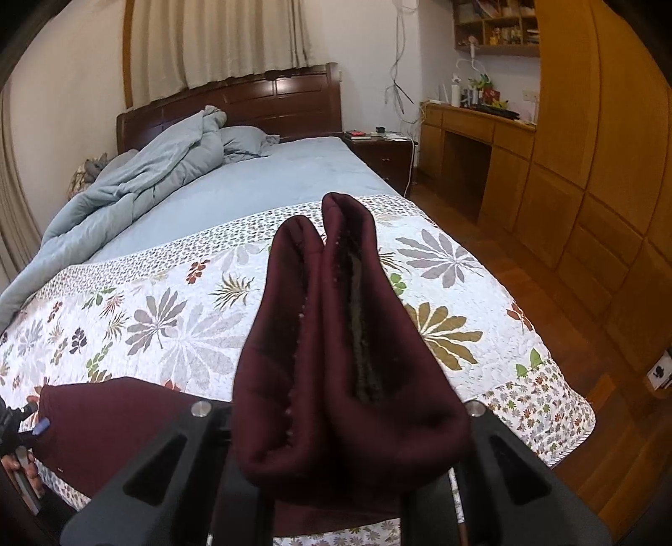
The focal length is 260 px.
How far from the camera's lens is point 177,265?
0.56m

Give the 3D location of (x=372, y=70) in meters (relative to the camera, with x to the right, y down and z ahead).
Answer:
(0.271, -1.635, 1.555)

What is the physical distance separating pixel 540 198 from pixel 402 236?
106.6cm

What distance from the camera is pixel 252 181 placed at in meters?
0.98

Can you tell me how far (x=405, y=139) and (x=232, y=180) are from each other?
129.5cm

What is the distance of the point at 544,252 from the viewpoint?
1051mm

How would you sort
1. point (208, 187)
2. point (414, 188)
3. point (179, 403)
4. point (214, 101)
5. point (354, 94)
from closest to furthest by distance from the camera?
point (179, 403) < point (208, 187) < point (214, 101) < point (354, 94) < point (414, 188)

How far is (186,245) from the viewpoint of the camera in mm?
638

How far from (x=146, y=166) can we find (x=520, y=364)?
59.03 inches

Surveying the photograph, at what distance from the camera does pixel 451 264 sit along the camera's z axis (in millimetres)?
471

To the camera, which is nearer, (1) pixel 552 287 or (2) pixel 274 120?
(1) pixel 552 287

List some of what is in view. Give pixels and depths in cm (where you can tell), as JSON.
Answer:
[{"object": "rumpled grey-blue duvet", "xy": [139, 185], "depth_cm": 84.8}, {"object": "wooden desk", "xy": [475, 135], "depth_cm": 134.0}, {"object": "pants", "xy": [336, 336]}, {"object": "dark wooden headboard", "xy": [252, 97], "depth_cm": 143.4}, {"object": "nightstand", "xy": [378, 156], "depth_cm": 169.0}]

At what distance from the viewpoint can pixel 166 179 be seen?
3.137ft

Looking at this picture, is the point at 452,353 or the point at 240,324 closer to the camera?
the point at 452,353

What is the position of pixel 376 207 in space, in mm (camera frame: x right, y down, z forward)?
(105, -191, 692)

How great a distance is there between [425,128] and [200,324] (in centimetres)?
219.6

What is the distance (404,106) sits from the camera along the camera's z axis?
5.833ft

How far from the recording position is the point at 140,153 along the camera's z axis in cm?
98.4
